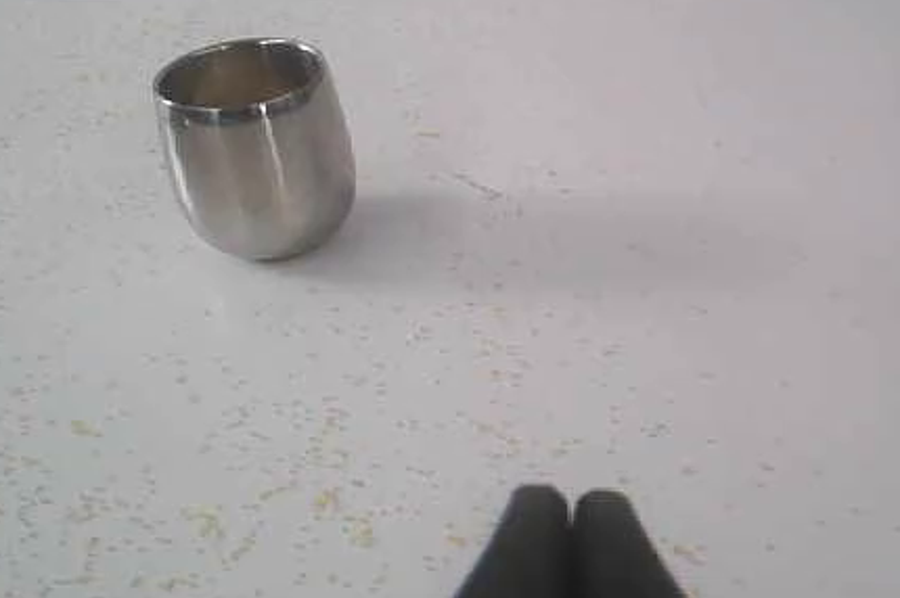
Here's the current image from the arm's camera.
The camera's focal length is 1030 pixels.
**how far away is the small steel cup at pixel (254, 136) from the camera in this shot**
Maybe 39.9 cm.

**Quick one: lateral offset from the jaws to the small steel cup at pixel (254, 136)?**
I'd say 11.8 cm left.

